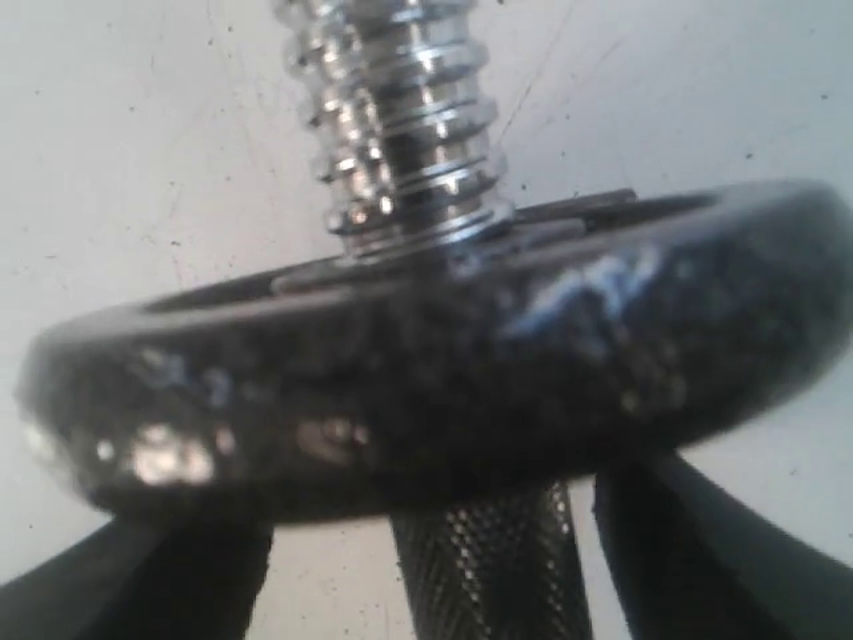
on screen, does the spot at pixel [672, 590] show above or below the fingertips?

below

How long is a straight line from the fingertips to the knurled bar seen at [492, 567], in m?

around 0.034m

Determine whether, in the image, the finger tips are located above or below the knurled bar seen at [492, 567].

above

